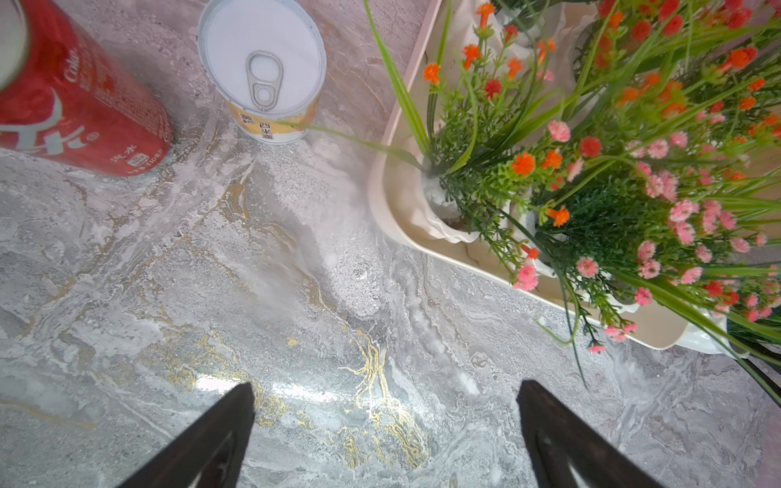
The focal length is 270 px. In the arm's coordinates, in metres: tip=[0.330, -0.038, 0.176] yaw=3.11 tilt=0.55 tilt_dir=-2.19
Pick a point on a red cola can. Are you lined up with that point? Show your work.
Red cola can: pixel (79, 116)
Spot straight below the gripper: (331, 295)
Offset right in the image: about -0.122 m
Offset up in the image: about 0.103 m
Image right, in the arm's axes = (cos(yaw), sin(yaw)) = (cos(3.11), sin(3.11)) = (-1.000, 0.032)
Image up, in the arm's axes = (-sin(yaw), cos(yaw)) = (-0.032, -1.000)
Move = offset right * image right + offset up * image up = -0.122 * (-1.000, 0.032) + 0.103 * (-0.032, -1.000) = (0.119, -0.107) m
Target = tip + move = (0.330, -0.038) + (0.119, -0.107) = (0.449, -0.145) m
Length of the move = sqrt(0.119^2 + (-0.107)^2) = 0.160 m
Lined up (within 0.02 m)? 0.160 >= 0.02, so no
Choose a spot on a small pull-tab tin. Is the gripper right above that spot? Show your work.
Small pull-tab tin: pixel (264, 88)
Spot straight below the gripper: (331, 295)
Offset right in the image: about -0.047 m
Offset up in the image: about 0.140 m
Image right, in the arm's axes = (cos(yaw), sin(yaw)) = (cos(3.11), sin(3.11)) = (-1.000, 0.032)
Image up, in the arm's axes = (-sin(yaw), cos(yaw)) = (-0.032, -1.000)
Move = offset right * image right + offset up * image up = -0.047 * (-1.000, 0.032) + 0.140 * (-0.032, -1.000) = (0.043, -0.142) m
Target = tip + move = (0.330, -0.038) + (0.043, -0.142) = (0.373, -0.180) m
Length of the move = sqrt(0.043^2 + (-0.142)^2) = 0.148 m
Lined up (within 0.02 m)? 0.148 >= 0.02, so no
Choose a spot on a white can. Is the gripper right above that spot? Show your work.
White can: pixel (261, 51)
Spot straight below the gripper: (331, 295)
Offset right in the image: about -0.049 m
Offset up in the image: about 0.161 m
Image right, in the arm's axes = (cos(yaw), sin(yaw)) = (cos(3.11), sin(3.11)) = (-1.000, 0.032)
Image up, in the arm's axes = (-sin(yaw), cos(yaw)) = (-0.032, -1.000)
Move = offset right * image right + offset up * image up = -0.049 * (-1.000, 0.032) + 0.161 * (-0.032, -1.000) = (0.044, -0.163) m
Target = tip + move = (0.330, -0.038) + (0.044, -0.163) = (0.374, -0.201) m
Length of the move = sqrt(0.044^2 + (-0.163)^2) = 0.169 m
Lined up (within 0.02 m)? 0.169 >= 0.02, so no
